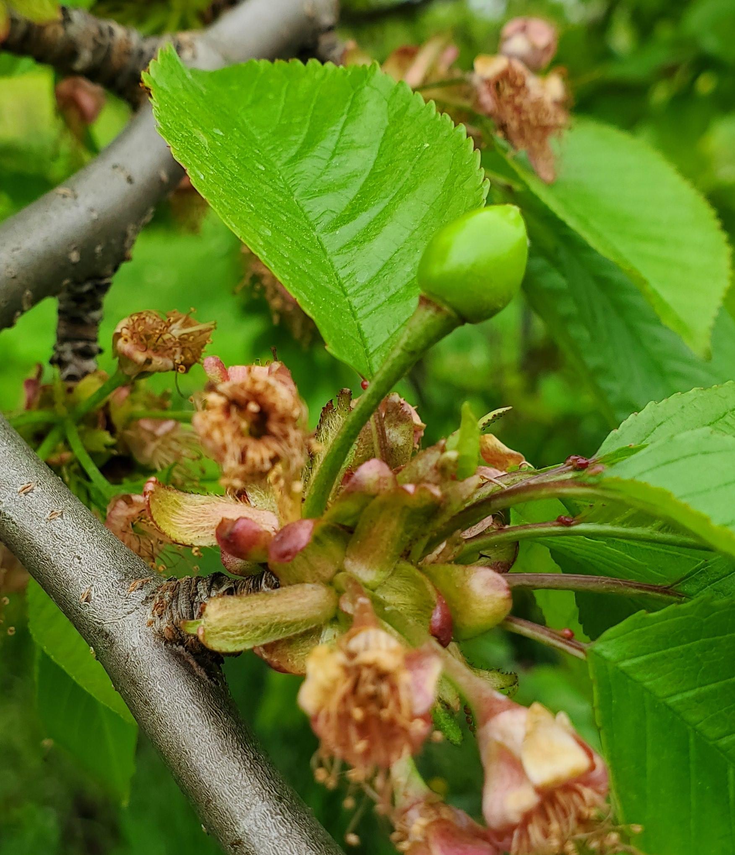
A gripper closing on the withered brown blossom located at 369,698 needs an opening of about 1.0 cm.
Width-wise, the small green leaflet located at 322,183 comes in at 2.2 cm.
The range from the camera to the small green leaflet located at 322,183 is 12.3 cm.
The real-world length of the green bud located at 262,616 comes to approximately 1.3 cm.
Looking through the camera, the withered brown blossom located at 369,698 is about 9.4 cm away.
